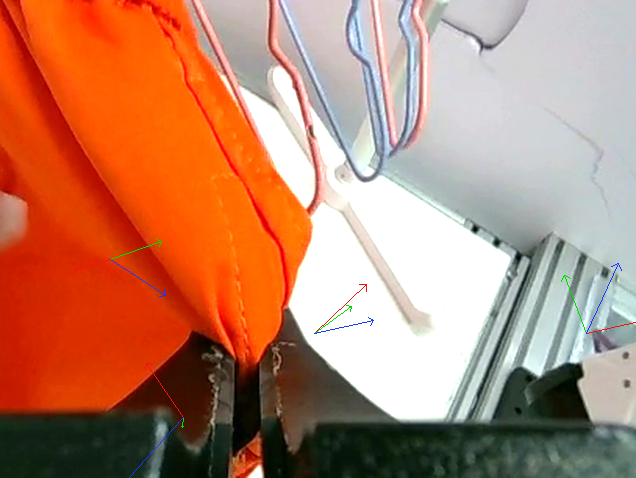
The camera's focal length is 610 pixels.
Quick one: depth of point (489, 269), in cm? 69.9 centimetres from the camera.
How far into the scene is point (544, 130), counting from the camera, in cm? Roughly 68.5 centimetres.
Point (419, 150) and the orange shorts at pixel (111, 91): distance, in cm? Roughly 68.5 centimetres in a straight line.
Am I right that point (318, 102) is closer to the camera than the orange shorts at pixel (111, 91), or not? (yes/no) no
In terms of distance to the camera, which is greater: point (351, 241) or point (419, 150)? Point (419, 150), by depth.
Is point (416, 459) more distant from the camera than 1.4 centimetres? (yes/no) yes
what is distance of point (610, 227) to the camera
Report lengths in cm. Roughly 71.9 centimetres from the viewpoint.
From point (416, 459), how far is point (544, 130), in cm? Estimated: 70.7 centimetres.
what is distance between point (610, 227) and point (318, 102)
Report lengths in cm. That's roughly 37.2 centimetres.
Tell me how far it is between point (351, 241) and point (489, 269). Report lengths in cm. About 16.6 centimetres apart.
